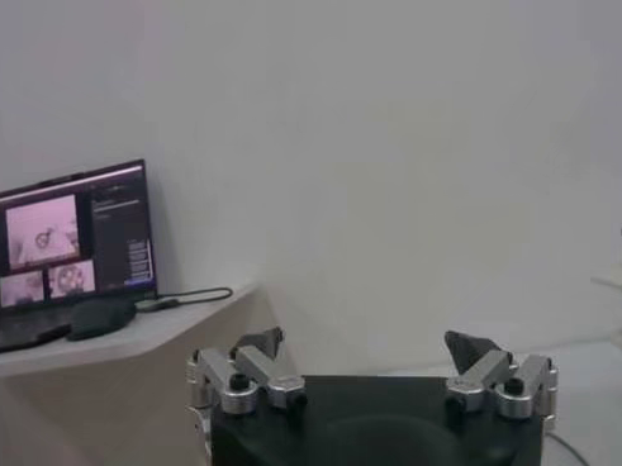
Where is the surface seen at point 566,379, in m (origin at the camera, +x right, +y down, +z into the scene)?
(0.352, 0.201, 0.540)

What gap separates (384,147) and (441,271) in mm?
241

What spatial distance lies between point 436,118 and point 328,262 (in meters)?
0.318

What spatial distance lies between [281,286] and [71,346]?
0.375 m

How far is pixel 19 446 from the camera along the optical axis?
93.5 centimetres

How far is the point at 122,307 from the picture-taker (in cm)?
55.5

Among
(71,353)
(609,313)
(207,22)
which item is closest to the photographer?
(71,353)

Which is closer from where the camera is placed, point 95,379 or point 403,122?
point 403,122

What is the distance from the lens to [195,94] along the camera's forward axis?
2.718 ft

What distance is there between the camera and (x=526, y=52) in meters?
0.672

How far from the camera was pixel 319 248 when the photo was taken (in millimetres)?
771

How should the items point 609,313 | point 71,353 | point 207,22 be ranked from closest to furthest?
point 71,353 → point 609,313 → point 207,22

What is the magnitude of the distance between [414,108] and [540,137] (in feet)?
0.709

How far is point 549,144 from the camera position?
26.19 inches

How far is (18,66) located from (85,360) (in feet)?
2.524

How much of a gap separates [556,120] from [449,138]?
0.580 ft

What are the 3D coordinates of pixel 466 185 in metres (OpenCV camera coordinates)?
(0.269, -0.082, 0.701)

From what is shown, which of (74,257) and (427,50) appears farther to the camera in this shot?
(74,257)

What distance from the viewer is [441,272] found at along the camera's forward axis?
28.16 inches

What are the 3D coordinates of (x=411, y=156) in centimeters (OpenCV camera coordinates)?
(17.7, -13.4, 72.5)

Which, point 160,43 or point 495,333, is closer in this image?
point 495,333

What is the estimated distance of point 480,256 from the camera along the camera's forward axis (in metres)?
0.698

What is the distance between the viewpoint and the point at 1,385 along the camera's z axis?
94.3cm
